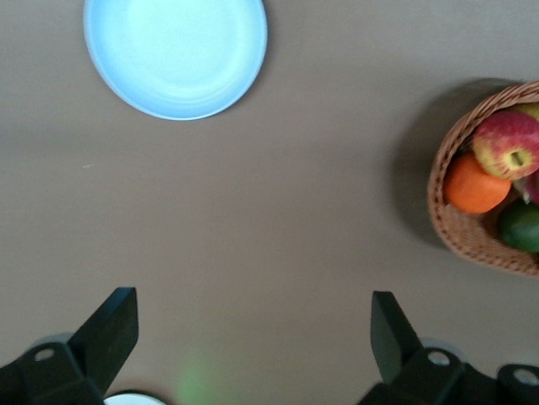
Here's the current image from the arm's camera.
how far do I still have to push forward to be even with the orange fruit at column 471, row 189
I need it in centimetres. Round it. About 30cm
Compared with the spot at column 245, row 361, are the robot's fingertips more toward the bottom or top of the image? Top
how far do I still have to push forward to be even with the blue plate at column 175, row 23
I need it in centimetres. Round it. About 31cm
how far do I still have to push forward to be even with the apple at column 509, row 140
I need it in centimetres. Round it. About 25cm
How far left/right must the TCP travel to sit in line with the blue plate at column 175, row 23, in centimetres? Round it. Left: 11cm
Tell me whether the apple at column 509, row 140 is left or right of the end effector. Right
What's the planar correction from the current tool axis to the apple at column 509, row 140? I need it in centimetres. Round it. Right: 25cm; up: 6cm
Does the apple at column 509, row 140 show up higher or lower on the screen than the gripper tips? Higher
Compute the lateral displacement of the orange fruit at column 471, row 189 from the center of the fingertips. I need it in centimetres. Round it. Right: 23cm
